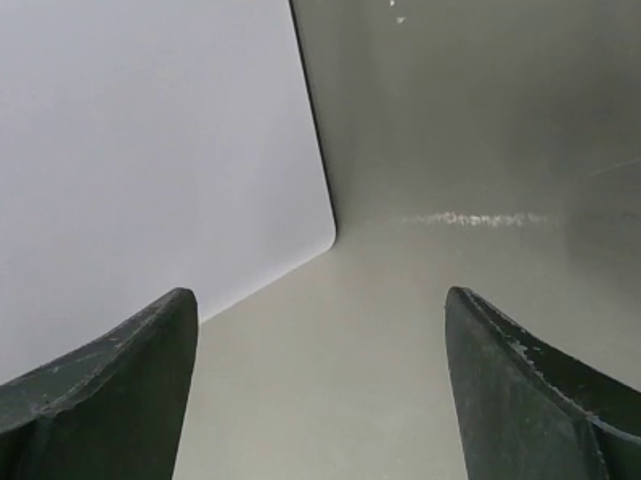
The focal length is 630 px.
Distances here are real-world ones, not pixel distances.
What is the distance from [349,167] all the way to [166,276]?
6.9cm

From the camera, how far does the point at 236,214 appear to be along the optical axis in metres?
0.17

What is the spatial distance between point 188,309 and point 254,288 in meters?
0.04

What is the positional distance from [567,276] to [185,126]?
104 millimetres

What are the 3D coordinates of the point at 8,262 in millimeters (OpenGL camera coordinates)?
(-63, -4, -128)

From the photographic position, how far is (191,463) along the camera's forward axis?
1.161 ft

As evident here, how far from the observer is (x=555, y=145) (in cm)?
14.8

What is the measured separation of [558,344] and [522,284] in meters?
0.02

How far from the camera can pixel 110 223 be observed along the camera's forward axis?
0.14m

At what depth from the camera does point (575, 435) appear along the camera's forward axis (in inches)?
2.84

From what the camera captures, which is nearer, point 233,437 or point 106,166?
point 106,166

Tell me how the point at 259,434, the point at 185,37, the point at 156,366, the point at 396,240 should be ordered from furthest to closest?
the point at 259,434
the point at 396,240
the point at 185,37
the point at 156,366

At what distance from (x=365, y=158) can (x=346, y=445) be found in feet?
0.40

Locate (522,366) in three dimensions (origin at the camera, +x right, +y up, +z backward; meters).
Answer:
(0.031, -0.019, -0.096)

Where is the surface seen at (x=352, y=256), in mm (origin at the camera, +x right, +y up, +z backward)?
(11, -5, -209)

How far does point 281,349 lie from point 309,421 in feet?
0.11

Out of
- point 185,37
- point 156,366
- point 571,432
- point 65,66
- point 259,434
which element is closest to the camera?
point 571,432

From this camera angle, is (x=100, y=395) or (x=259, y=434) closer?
(x=100, y=395)

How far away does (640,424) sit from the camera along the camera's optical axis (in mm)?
73

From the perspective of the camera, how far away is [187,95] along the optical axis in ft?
0.52

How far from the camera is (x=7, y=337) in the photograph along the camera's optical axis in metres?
0.13

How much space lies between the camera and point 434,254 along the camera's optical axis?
0.18 m

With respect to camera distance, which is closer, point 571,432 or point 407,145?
point 571,432
